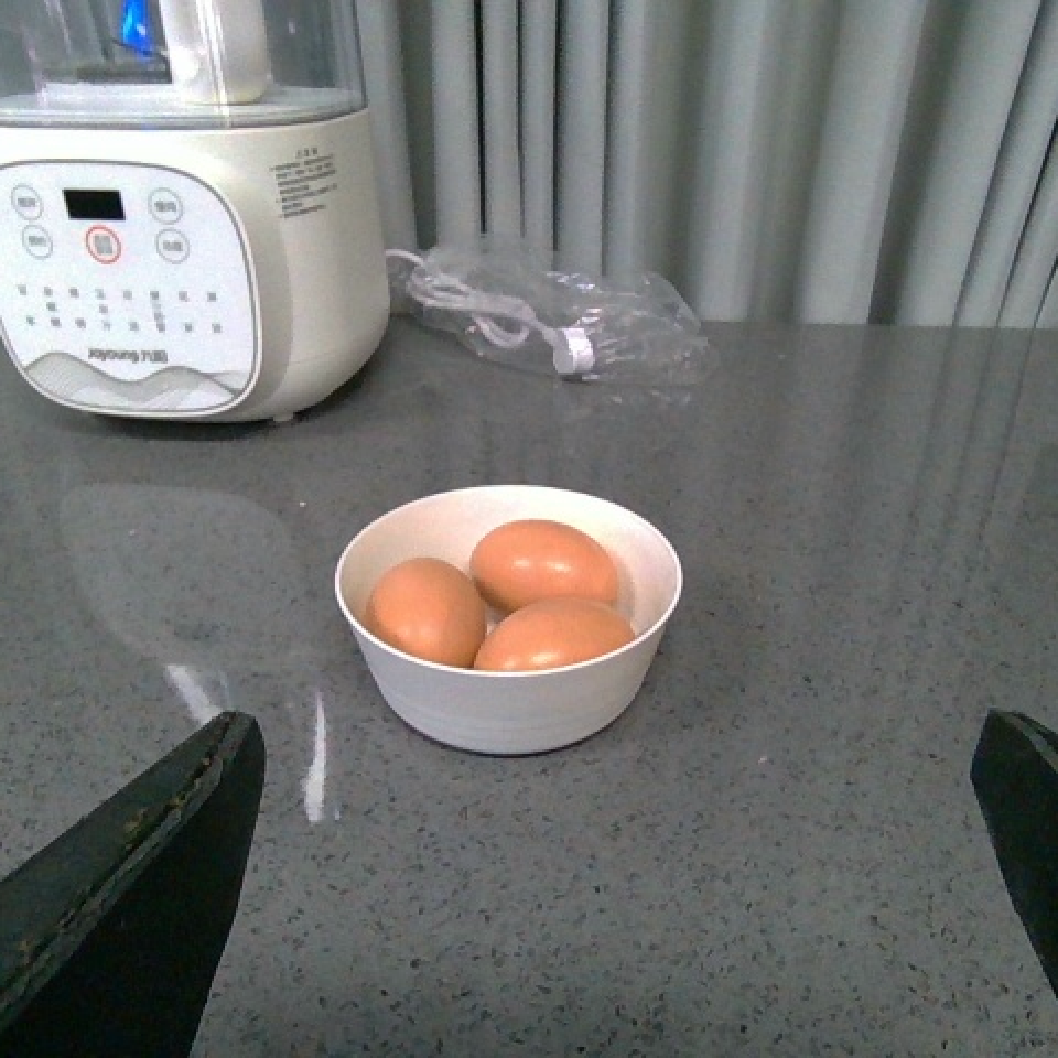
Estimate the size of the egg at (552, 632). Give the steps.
True size ≈ 4.6 cm
Edges: (484, 644), (623, 621)
Size in the image = sqrt((623 - 484)^2 + (644 - 621)^2) = 141 px
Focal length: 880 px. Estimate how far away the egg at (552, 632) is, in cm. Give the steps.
Distance from the camera = focal length * true size / size in the image = 880 * 4.6 / 141 = 28.7 cm
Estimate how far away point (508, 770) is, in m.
0.285
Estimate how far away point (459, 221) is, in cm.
68.6
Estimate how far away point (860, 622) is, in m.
0.355
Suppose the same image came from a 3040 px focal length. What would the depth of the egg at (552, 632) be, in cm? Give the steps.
Distance from the camera = focal length * true size / size in the image = 3040 * 4.6 / 141 = 99.2 cm
